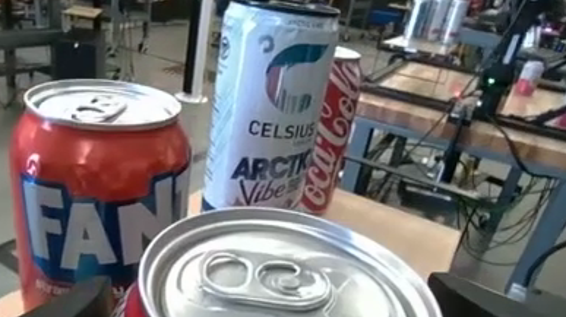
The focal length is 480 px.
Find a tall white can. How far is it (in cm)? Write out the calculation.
Position in the image: (271, 104)
Edge pixels: (214, 99), (319, 114)
Span in pixels = √((319 − 214)² + (114 − 99)²) = 106 px
True span ≈ 5.4 cm
Distance from the camera = focal length × true span / span in pixels = 480 × 5.4 / 106 = 24.5 cm
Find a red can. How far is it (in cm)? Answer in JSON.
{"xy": [100, 183], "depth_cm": 15.2}
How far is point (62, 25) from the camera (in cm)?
353.6
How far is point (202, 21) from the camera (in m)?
3.615
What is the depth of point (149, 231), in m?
0.167
